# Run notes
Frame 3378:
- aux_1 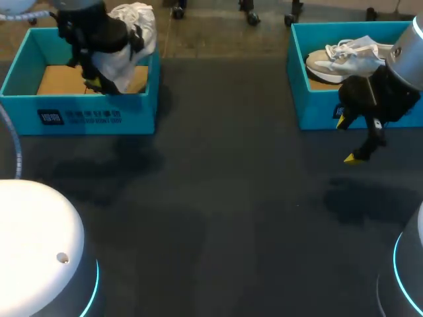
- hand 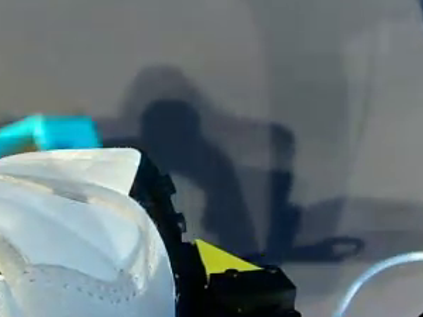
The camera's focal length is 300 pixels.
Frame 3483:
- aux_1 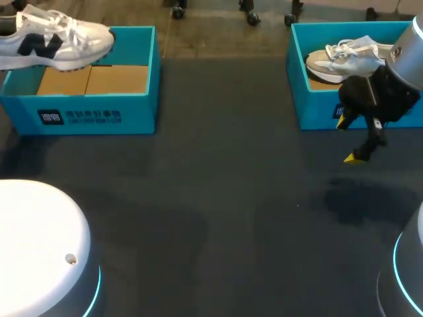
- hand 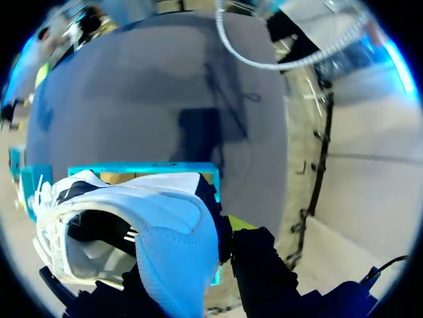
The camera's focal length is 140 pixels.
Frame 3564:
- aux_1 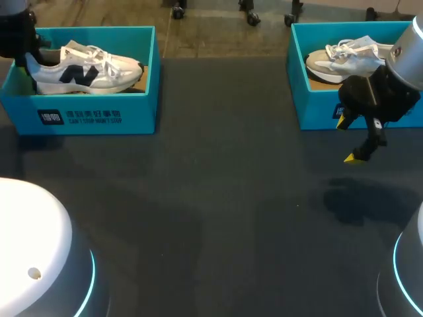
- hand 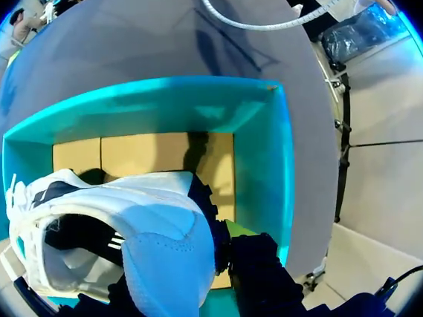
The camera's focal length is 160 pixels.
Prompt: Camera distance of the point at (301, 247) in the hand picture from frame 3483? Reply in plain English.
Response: About 129.3 cm from the camera.

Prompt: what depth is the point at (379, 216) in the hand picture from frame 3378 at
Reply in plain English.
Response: The depth is 41.2 cm.

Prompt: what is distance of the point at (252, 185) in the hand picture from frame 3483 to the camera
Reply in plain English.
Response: Looks like 38.4 cm.

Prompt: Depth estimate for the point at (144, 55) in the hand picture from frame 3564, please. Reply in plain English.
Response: The camera is 22.4 cm from the point at (144, 55) in the hand picture from frame 3564.

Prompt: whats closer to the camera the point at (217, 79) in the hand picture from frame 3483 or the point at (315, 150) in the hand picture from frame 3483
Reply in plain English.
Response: The point at (217, 79) in the hand picture from frame 3483 is the nearer one.

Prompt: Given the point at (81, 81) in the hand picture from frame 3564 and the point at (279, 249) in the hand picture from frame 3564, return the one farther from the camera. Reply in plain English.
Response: the point at (81, 81) in the hand picture from frame 3564

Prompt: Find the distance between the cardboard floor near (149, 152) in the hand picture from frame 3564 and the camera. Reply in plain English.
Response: The camera is 21.9 cm from the cardboard floor near (149, 152) in the hand picture from frame 3564.

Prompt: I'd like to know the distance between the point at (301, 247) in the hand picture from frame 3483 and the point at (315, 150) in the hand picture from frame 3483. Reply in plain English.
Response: About 124.4 cm apart.

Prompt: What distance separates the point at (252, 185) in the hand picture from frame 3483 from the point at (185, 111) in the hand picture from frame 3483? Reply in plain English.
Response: They're about 27.9 cm apart.

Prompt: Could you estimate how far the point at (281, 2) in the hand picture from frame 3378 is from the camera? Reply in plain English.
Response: I'd estimate 34.8 cm.

